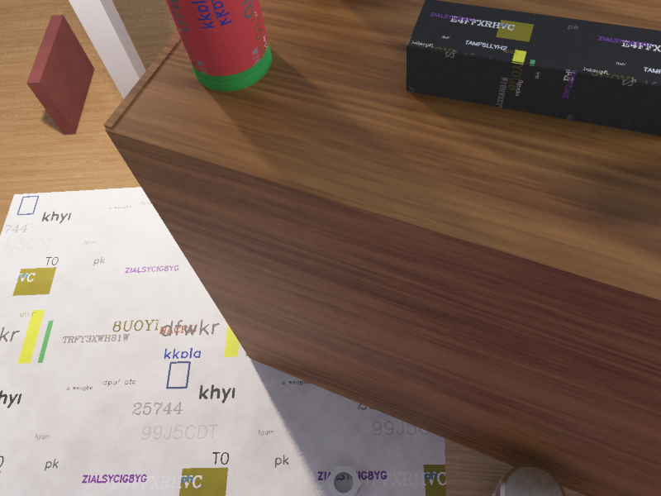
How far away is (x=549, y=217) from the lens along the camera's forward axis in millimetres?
357

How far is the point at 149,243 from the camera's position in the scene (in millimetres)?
967

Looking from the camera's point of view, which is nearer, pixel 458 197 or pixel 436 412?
pixel 458 197

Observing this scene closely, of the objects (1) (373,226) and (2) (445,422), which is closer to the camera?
(1) (373,226)

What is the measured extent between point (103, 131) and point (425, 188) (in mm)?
1830

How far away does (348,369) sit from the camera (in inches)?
26.92

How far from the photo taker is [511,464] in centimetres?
73.2

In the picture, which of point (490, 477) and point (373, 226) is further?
point (490, 477)

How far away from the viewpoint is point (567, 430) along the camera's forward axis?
552 millimetres

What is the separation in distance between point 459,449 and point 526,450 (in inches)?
4.53

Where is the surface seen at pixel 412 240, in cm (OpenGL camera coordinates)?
(5.3, 0.5, -38.0)

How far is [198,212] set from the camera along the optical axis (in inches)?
19.12

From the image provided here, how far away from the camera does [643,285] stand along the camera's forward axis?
1.078ft

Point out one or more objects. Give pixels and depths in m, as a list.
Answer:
- nut (339,473): 0.737 m

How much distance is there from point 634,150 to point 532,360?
0.17 meters

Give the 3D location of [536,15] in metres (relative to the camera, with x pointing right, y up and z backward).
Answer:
(0.135, 0.153, -0.387)

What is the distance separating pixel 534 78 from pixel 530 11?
0.357 feet

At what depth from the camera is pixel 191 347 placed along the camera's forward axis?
2.839ft
